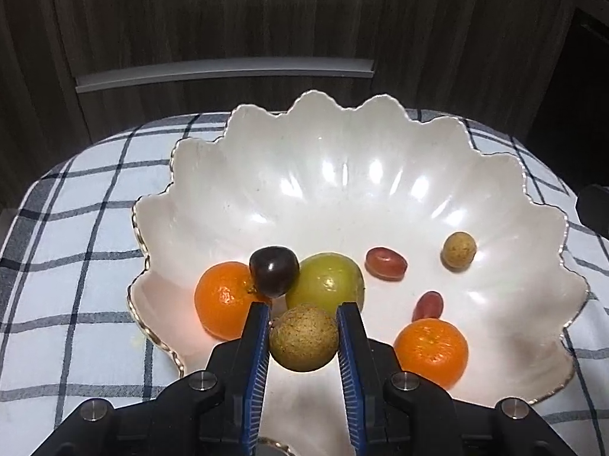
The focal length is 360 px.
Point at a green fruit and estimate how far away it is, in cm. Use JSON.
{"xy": [328, 281], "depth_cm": 19.4}
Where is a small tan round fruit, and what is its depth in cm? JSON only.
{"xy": [305, 337], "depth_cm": 10.8}
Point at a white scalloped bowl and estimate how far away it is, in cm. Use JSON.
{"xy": [315, 177], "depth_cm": 30.1}
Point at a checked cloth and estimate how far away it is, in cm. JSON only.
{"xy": [58, 340], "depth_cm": 19.9}
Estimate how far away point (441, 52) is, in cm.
62.0
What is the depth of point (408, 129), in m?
0.297
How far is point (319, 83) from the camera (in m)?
0.652
